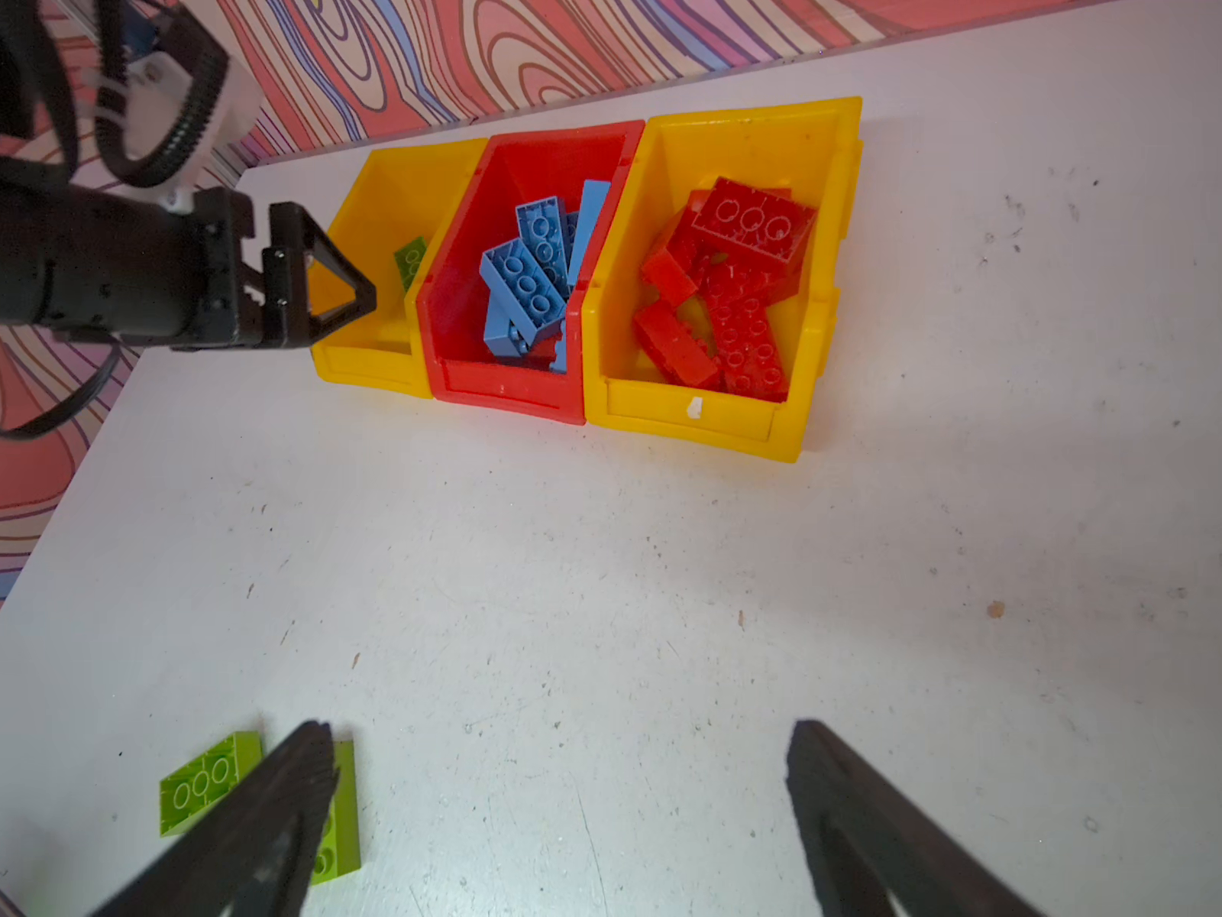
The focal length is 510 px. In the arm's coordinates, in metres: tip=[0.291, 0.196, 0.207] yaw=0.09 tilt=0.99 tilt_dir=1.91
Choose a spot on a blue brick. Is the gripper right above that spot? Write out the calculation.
Blue brick: pixel (514, 275)
Going straight down, the gripper lands at: (690, 742)
Offset right in the picture ≈ -0.076 m
Offset up in the picture ≈ 0.265 m
Picture right, in the arm's axes = (cos(yaw), sin(yaw)) = (cos(0.09), sin(0.09)) = (0.996, 0.090)
Picture up, in the arm's axes = (-sin(yaw), cos(yaw)) = (-0.090, 0.996)
Move = offset right × picture right + offset up × picture up = -0.076 × (0.996, 0.090) + 0.265 × (-0.090, 0.996) = (-0.100, 0.257) m
Target = tip + move = (0.291, 0.196) + (-0.100, 0.257) = (0.191, 0.453) m
Distance to move = √((-0.100)² + 0.257²) = 0.276 m
Lined up (within 0.02 m)? 0.276 ≥ 0.02, so no
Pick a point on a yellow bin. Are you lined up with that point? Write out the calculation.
Yellow bin: pixel (793, 147)
Going straight down, the gripper lands at: (690, 742)
Offset right in the picture ≈ 0.105 m
Offset up in the picture ≈ 0.289 m
Picture right, in the arm's axes = (cos(yaw), sin(yaw)) = (cos(0.09), sin(0.09)) = (0.996, 0.090)
Picture up, in the arm's axes = (-sin(yaw), cos(yaw)) = (-0.090, 0.996)
Move = offset right × picture right + offset up × picture up = 0.105 × (0.996, 0.090) + 0.289 × (-0.090, 0.996) = (0.079, 0.297) m
Target = tip + move = (0.291, 0.196) + (0.079, 0.297) = (0.370, 0.493) m
Distance to move = √(0.079² + 0.297²) = 0.307 m
Lined up (within 0.02 m)? 0.307 ≥ 0.02, so no
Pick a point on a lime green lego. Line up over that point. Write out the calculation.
Lime green lego: pixel (203, 781)
Going straight down, the gripper lands at: (690, 742)
Offset right in the picture ≈ -0.307 m
Offset up in the picture ≈ -0.017 m
Picture right, in the arm's axes = (cos(yaw), sin(yaw)) = (cos(0.09), sin(0.09)) = (0.996, 0.090)
Picture up, in the arm's axes = (-sin(yaw), cos(yaw)) = (-0.090, 0.996)
Move = offset right × picture right + offset up × picture up = -0.307 × (0.996, 0.090) + (-0.017) × (-0.090, 0.996) = (-0.304, -0.045) m
Target = tip + move = (0.291, 0.196) + (-0.304, -0.045) = (-0.013, 0.151) m
Distance to move = √((-0.304)² + (-0.045)²) = 0.307 m
Lined up before the move (within 0.02 m)? 0.307 ≥ 0.02, so no
